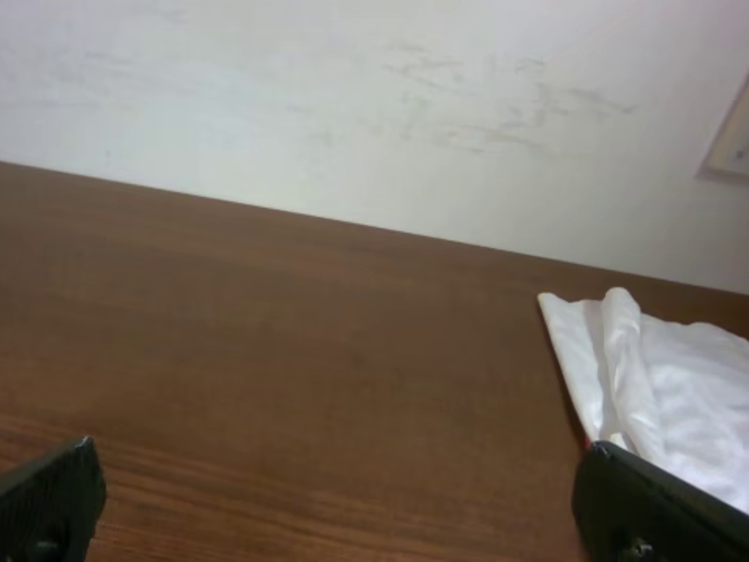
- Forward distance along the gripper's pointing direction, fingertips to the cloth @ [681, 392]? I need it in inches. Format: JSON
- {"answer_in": 9.8}
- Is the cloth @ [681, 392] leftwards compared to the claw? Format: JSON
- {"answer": false}
